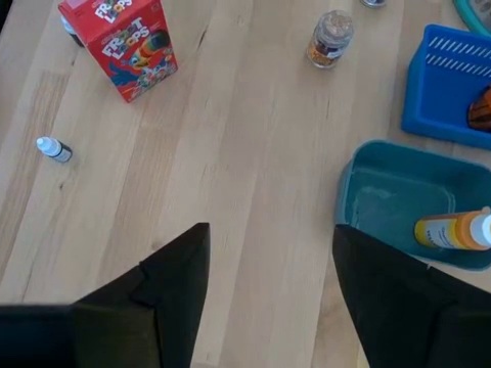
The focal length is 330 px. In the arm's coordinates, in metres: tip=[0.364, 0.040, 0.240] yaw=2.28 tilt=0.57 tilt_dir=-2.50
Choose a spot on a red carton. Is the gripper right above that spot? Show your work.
Red carton: pixel (119, 26)
Where the gripper would land: (244, 248)
Error right in the picture ≈ -0.108 m
Error up in the picture ≈ 0.177 m
Picture right, in the arm's axes = (cos(yaw), sin(yaw)) = (cos(2.28), sin(2.28)) = (-0.651, 0.759)
Picture up, in the arm's axes = (-sin(yaw), cos(yaw)) = (-0.759, -0.651)
Move = error right * picture right + error up * picture up = -0.108 * (-0.651, 0.759) + 0.177 * (-0.759, -0.651) = (-0.064, -0.197) m
Target = tip + move = (0.364, 0.040) + (-0.064, -0.197) = (0.300, -0.157) m
Length of the move = sqrt((-0.064)^2 + (-0.197)^2) = 0.207 m
Lined up (within 0.02 m)? 0.207 >= 0.02, so no
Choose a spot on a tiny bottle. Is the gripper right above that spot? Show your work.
Tiny bottle: pixel (55, 149)
Where the gripper would land: (244, 248)
Error right in the picture ≈ -0.193 m
Error up in the picture ≈ 0.097 m
Picture right, in the arm's axes = (cos(yaw), sin(yaw)) = (cos(2.28), sin(2.28)) = (-0.651, 0.759)
Picture up, in the arm's axes = (-sin(yaw), cos(yaw)) = (-0.759, -0.651)
Move = error right * picture right + error up * picture up = -0.193 * (-0.651, 0.759) + 0.097 * (-0.759, -0.651) = (0.052, -0.210) m
Target = tip + move = (0.364, 0.040) + (0.052, -0.210) = (0.416, -0.170) m
Length of the move = sqrt(0.052^2 + (-0.210)^2) = 0.216 m
Lined up (within 0.02 m)? 0.216 >= 0.02, so no
